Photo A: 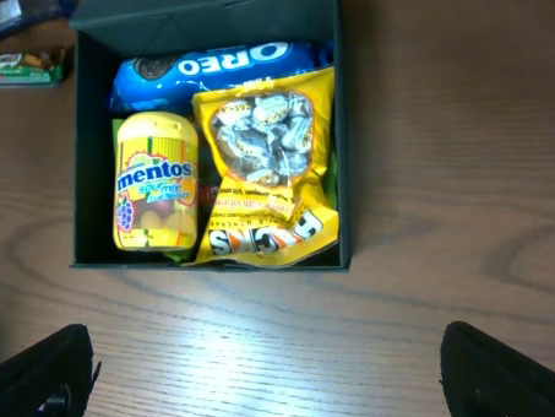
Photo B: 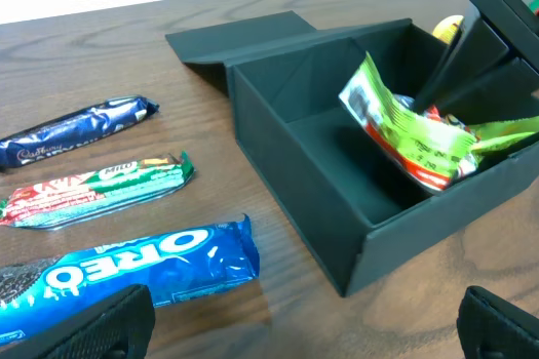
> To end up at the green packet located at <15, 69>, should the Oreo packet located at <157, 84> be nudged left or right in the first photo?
Left.
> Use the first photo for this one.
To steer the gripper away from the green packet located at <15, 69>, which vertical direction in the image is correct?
Down.
